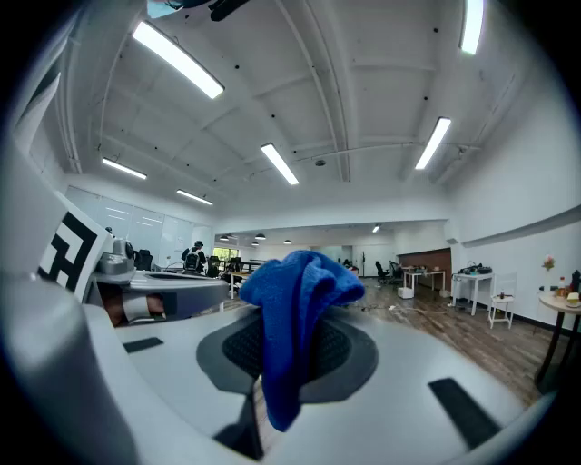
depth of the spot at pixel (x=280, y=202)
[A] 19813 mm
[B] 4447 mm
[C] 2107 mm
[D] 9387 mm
[B]
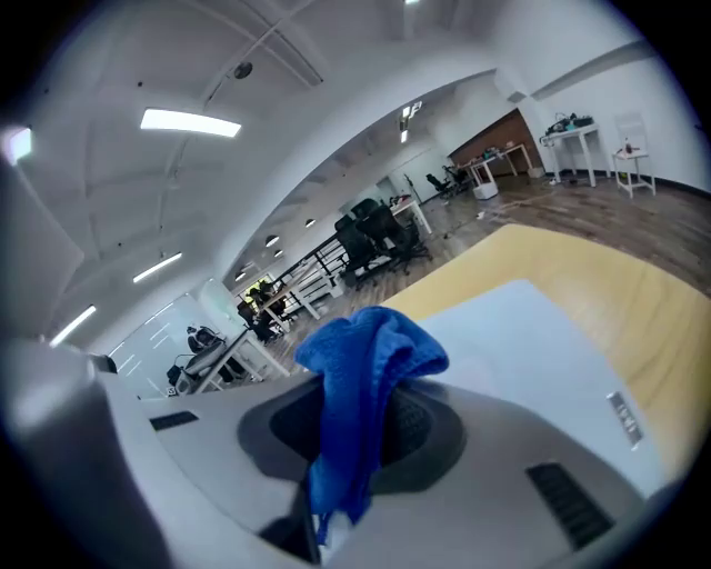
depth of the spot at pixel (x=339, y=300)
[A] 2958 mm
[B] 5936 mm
[A]
